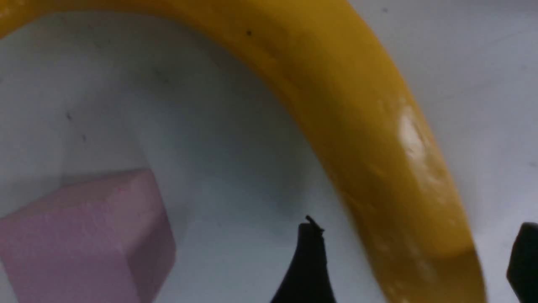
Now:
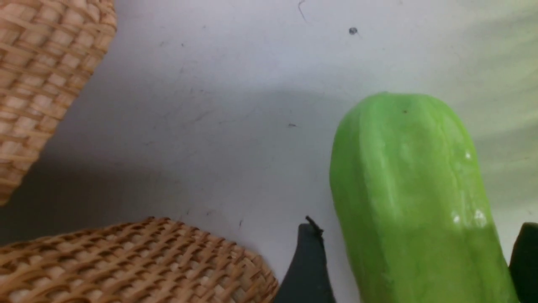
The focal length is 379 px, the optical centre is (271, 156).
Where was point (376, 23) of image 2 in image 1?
out of view
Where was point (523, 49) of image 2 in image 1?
out of view
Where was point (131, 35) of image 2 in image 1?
out of view
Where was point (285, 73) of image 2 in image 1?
out of view
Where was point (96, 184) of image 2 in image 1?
out of view
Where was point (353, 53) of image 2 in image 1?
out of view
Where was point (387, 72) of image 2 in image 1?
out of view
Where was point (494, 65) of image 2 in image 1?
out of view
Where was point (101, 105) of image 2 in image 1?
out of view
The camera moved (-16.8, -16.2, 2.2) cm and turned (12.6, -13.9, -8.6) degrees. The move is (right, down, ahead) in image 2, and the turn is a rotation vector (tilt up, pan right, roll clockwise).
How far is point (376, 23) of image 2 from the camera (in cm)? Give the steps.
Match in image 1: out of view, so can't triangulate
Depth by eye ≈ 15.3 cm
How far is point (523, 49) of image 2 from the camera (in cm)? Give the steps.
Match in image 1: out of view, so can't triangulate
Depth by eye ≈ 13.9 cm
